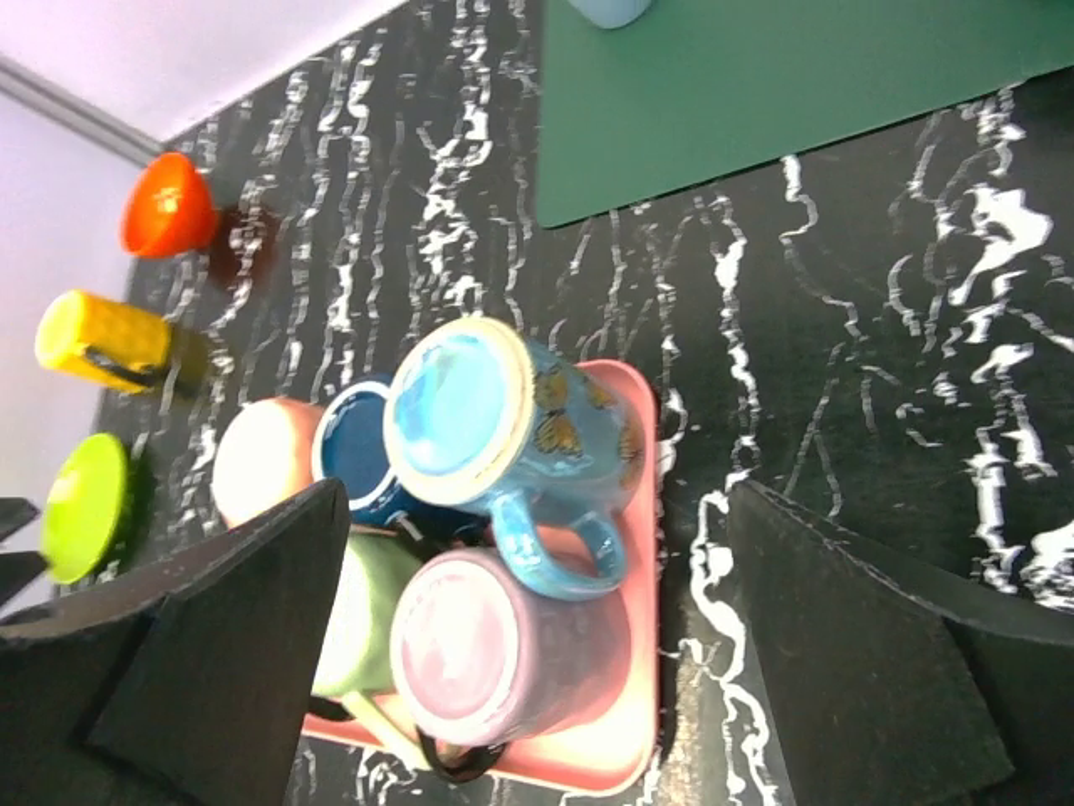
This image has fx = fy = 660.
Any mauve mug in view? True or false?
True.
